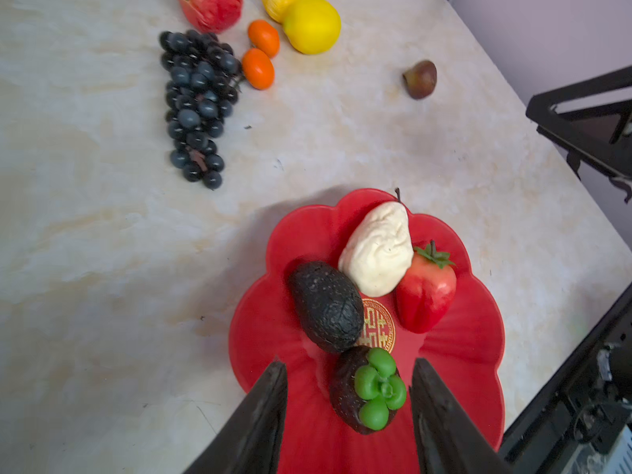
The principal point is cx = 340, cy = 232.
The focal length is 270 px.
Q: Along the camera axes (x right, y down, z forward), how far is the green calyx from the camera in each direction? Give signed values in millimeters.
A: (16, 116, 196)
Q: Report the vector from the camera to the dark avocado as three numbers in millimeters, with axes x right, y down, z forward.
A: (-14, 62, 217)
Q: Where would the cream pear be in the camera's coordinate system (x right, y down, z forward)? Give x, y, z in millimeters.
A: (30, 20, 241)
